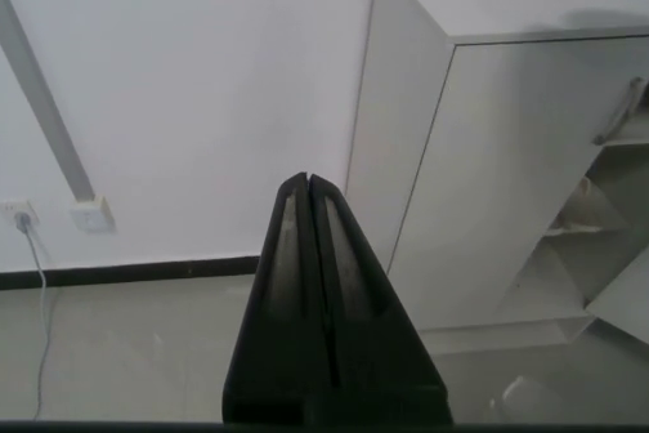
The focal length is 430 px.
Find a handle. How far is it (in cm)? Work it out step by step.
Position in the image: (634, 96)
Opposite edges: (602, 144), (643, 80)
Apparent size = sqrt((643 - 602)**2 + (144 - 80)**2) = 76 px
Physical size ~ 8.5 cm
Distance = focal length * physical size / apparent size = 430 * 8.5 / 76 = 48.1 cm
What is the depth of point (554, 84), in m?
0.468
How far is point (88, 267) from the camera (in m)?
1.072
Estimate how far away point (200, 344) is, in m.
1.014
